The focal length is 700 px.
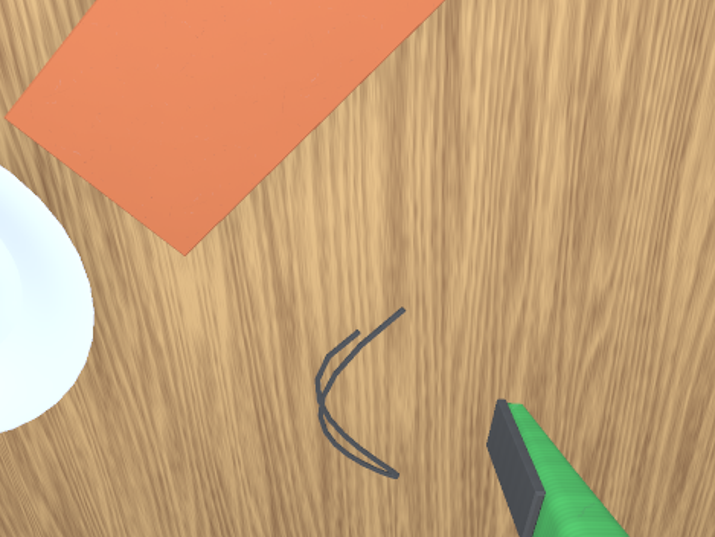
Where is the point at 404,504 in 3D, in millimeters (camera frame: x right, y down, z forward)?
(33, 170, 521)

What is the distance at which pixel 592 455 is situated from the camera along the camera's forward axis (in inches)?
20.07

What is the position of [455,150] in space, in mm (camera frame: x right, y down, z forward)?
(51, -64, 379)

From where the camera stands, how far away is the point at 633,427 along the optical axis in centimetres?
49.9

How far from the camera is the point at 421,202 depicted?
0.393 metres

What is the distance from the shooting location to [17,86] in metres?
0.336

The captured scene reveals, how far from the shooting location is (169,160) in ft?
1.085

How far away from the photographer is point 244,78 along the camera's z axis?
1.030ft

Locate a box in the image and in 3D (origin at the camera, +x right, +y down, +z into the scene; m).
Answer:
(237,28), at (-0.053, -0.107, 0.302)

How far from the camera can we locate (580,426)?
1.621 feet

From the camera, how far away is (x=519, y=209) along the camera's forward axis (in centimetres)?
40.2
